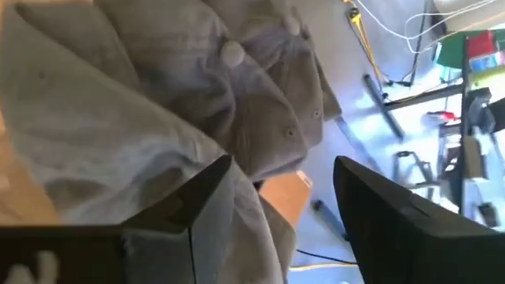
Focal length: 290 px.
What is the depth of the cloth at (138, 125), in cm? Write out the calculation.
Actual size ≈ 20.0 cm
Edges: (5, 125), (321, 125)
Size in the image = 321 - 5 = 316 px
Distance = focal length × actual size / size in the image = 290 × 20.0 / 316 = 18.4 cm
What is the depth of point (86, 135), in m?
0.141
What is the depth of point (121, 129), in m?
0.142
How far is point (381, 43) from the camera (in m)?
2.945
